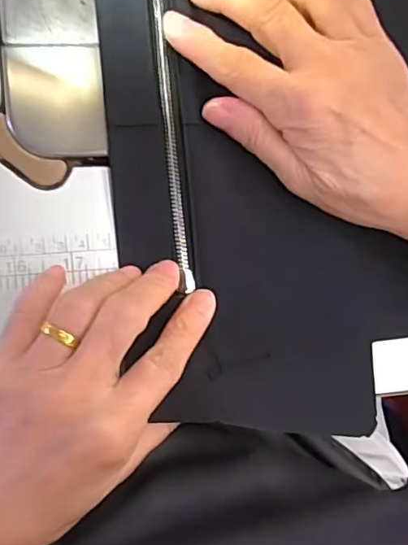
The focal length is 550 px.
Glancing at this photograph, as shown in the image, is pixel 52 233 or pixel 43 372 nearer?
pixel 43 372

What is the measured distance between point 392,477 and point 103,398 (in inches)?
13.57

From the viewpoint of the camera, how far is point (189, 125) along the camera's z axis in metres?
0.261

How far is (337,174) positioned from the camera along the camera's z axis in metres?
0.245

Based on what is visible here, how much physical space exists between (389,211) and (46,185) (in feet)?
0.511

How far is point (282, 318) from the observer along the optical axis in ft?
0.852

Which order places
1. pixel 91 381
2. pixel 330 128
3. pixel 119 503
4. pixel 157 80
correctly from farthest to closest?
pixel 119 503
pixel 157 80
pixel 330 128
pixel 91 381

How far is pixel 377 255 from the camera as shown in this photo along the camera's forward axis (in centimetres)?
26.9

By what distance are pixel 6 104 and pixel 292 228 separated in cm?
14.4

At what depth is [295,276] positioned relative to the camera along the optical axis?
262 mm

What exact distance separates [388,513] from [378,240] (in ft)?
0.422

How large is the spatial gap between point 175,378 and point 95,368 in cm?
3.8

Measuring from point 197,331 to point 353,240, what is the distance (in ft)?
0.289

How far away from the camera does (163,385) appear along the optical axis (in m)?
0.226

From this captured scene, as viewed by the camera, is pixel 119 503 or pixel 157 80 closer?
pixel 157 80

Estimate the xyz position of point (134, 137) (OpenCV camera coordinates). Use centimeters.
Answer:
(-3.3, -6.3, 26.0)

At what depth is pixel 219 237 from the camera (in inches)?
10.05

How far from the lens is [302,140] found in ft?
0.800

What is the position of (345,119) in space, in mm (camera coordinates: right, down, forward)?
(59, -64, 238)

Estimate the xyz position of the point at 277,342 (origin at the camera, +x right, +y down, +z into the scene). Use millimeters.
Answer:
(35, 34, 258)

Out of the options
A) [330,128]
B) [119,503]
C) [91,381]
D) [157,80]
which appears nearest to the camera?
[91,381]

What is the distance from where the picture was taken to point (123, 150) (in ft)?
0.847
